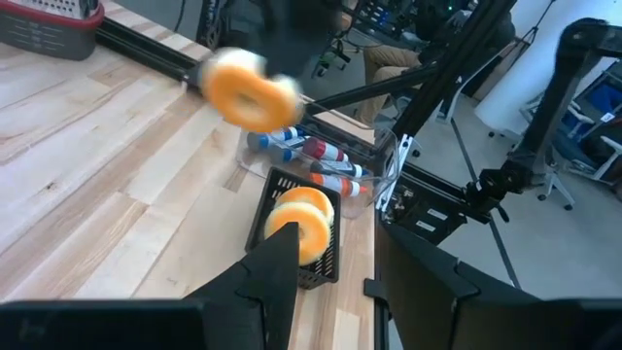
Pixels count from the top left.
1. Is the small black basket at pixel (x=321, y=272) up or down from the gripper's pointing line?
Down.
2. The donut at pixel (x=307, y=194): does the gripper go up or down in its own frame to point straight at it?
Down.
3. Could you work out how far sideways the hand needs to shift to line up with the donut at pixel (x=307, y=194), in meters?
Left: 0.019 m.
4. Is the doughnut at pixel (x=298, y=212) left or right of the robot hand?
Left.
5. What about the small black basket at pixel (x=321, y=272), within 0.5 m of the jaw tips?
Yep.
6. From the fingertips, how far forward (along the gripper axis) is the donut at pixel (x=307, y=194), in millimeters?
287 mm.
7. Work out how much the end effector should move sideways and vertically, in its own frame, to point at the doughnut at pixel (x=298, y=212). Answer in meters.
Left: 0.027 m and down: 0.103 m.
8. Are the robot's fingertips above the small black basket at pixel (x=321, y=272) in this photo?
Yep.
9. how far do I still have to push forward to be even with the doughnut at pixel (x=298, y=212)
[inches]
8.9 in.
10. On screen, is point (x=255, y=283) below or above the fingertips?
Below.
